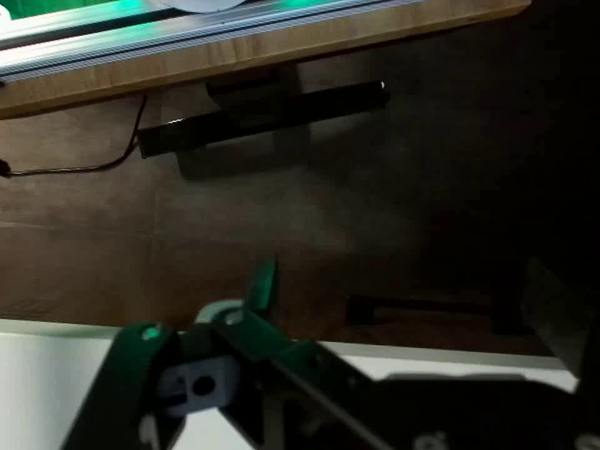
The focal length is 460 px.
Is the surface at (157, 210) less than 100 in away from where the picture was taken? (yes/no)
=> Yes.
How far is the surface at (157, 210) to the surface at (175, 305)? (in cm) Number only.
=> 29.7
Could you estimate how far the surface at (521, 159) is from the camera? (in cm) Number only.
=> 137.4
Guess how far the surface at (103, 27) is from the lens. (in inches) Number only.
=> 16.9
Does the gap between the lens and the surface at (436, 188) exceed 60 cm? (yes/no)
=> Yes.
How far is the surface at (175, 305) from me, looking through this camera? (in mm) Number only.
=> 1425
